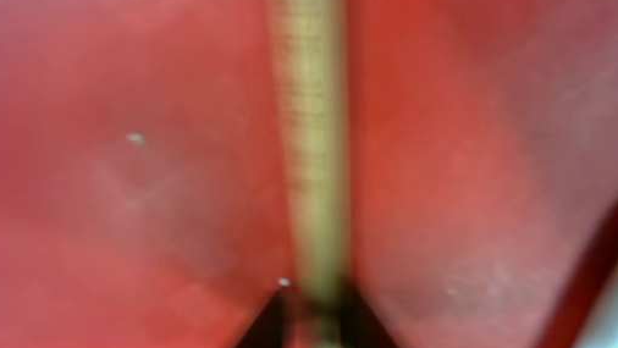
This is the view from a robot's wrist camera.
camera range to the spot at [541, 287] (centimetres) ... 9.0
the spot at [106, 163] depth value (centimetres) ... 8.5
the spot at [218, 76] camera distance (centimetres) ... 7.4
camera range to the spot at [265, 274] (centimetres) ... 9.4
